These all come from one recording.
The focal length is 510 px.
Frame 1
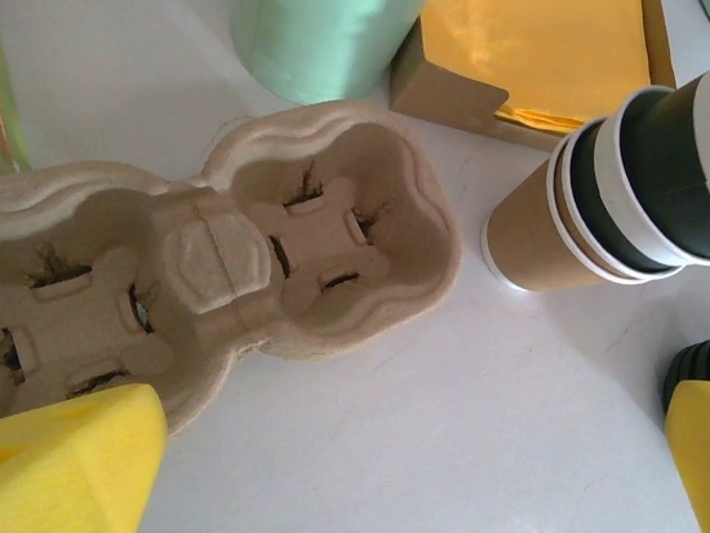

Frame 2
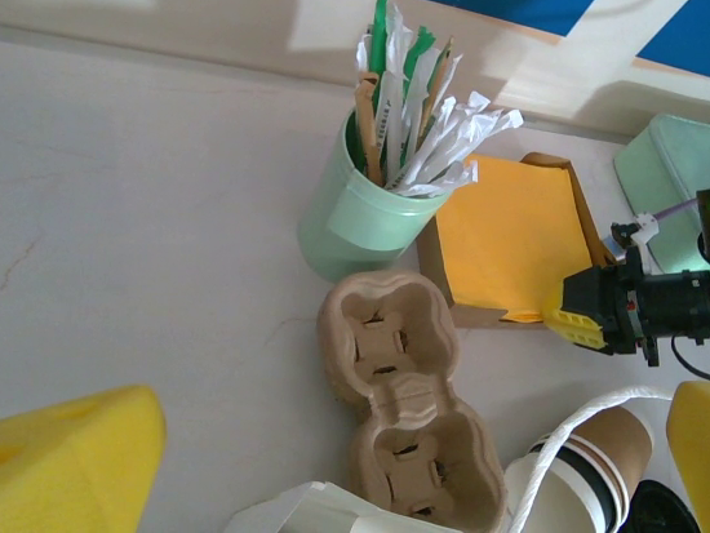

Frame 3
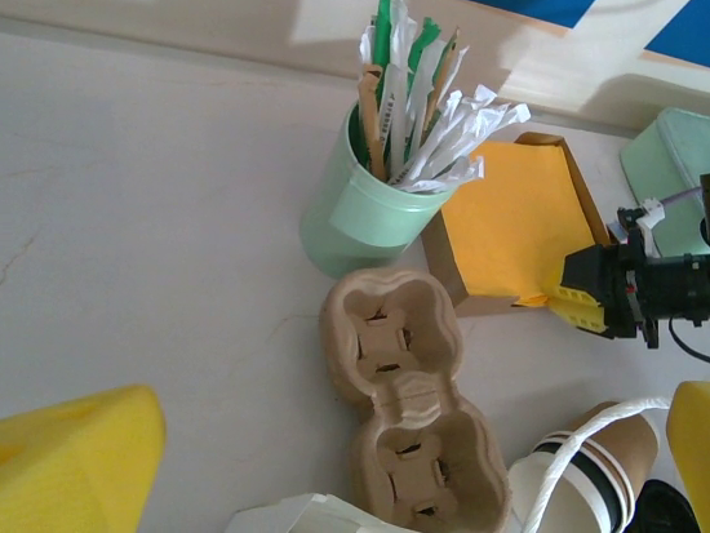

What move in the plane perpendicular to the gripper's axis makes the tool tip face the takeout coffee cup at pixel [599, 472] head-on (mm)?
146mm to the right and 271mm down.

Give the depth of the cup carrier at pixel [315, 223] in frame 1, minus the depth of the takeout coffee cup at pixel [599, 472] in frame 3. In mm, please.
-135mm.

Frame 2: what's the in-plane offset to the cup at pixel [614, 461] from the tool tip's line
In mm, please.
165mm to the right and 279mm down.

